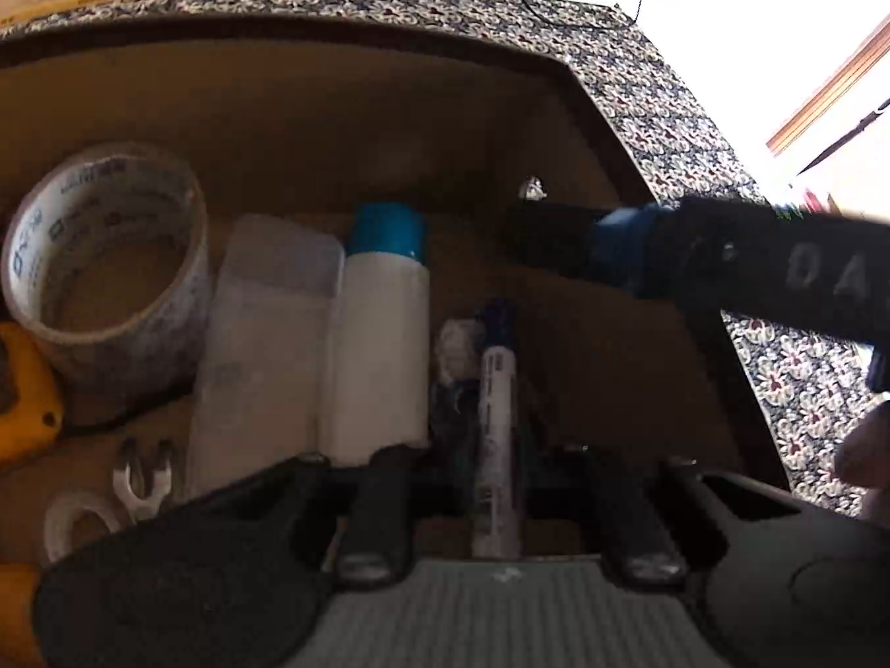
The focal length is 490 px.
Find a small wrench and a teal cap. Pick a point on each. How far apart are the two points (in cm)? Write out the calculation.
Small wrench: pixel (130, 470), depth ≈ 12.2 cm
Teal cap: pixel (383, 226), depth ≈ 21.5 cm
Difference across the image ≈ 11.6 cm
Depth difference = 21.5 - 12.2 = 9.3 cm
Total distance = √(difference across the image² + depth difference²) = √(11.6² + 9.3²) = 14.9 cm
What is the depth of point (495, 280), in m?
0.249
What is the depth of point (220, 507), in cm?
6.9
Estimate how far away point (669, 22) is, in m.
0.759
